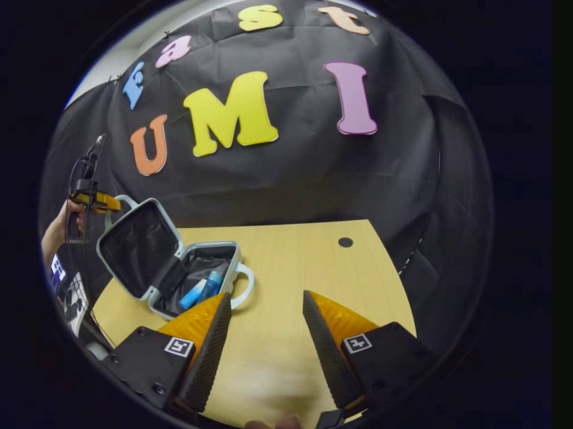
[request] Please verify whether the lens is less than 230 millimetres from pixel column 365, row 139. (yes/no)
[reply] No.
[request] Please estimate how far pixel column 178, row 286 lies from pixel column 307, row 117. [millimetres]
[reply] 745 millimetres.
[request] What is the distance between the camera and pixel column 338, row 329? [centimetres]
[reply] 8.7 centimetres.
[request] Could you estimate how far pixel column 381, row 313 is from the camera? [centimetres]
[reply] 34.4 centimetres.
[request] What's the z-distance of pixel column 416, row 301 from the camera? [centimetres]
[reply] 76.0 centimetres.
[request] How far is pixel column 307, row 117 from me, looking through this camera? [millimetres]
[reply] 552 millimetres.
